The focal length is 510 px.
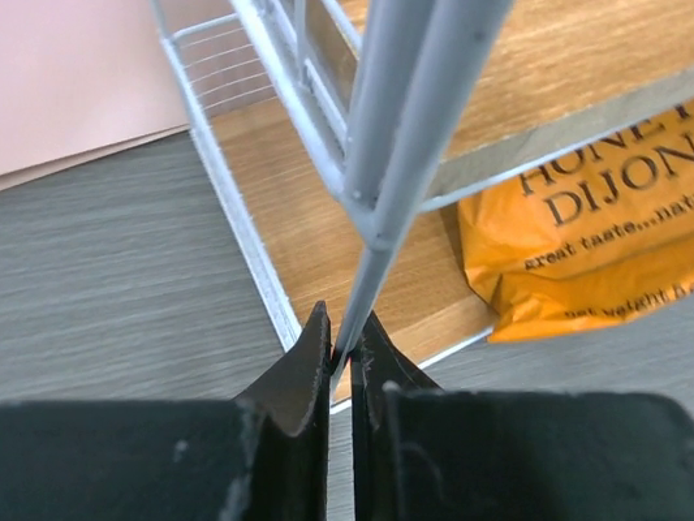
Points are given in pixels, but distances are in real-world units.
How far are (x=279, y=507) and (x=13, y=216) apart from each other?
31.7cm

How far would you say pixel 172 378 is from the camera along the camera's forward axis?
0.27m

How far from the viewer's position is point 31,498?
0.03 m

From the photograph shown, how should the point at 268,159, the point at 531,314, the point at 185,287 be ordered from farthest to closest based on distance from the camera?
the point at 268,159 → the point at 185,287 → the point at 531,314

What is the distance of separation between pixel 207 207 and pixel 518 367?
0.21 meters

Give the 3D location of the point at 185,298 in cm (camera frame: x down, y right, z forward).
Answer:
(2.2, -9.1, 29.0)

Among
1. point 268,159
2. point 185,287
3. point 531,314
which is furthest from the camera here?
point 268,159

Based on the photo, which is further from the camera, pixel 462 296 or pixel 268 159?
pixel 268 159

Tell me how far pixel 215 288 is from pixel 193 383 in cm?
5.4

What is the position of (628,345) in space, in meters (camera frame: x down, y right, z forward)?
(0.051, 0.169, 0.302)

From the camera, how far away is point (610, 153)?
262mm

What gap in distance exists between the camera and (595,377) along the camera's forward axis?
29.4 centimetres

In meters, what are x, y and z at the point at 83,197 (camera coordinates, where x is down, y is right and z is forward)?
(-0.038, -0.156, 0.305)

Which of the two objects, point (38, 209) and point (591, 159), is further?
point (38, 209)

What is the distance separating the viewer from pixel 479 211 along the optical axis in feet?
0.89

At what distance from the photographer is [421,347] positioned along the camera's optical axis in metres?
0.29

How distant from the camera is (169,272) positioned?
29.4 centimetres

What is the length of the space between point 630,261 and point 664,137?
2.69 inches

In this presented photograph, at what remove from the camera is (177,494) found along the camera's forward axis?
0.100 feet

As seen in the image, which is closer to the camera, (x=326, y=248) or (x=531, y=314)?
(x=531, y=314)

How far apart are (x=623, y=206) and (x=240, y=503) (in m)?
0.27

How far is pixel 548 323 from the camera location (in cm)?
24.9
